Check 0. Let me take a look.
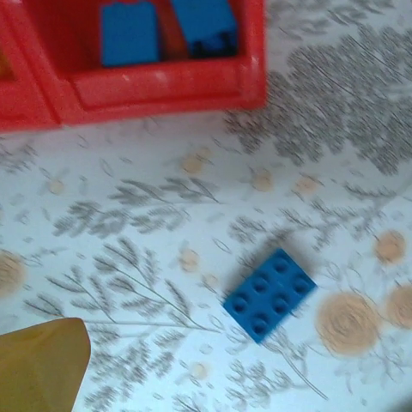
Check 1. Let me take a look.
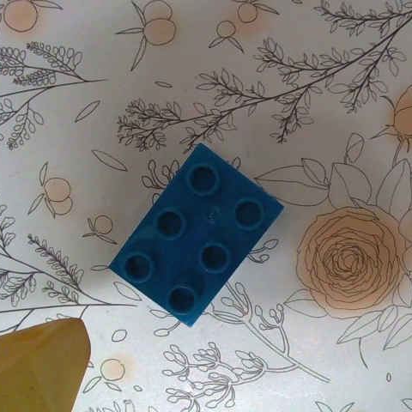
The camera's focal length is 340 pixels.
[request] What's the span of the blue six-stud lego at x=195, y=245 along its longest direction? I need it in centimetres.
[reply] 4.7 cm.
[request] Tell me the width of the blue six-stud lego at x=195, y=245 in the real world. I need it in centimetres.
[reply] 3.1 cm.
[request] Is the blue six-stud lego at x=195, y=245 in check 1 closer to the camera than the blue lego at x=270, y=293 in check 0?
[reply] Yes.
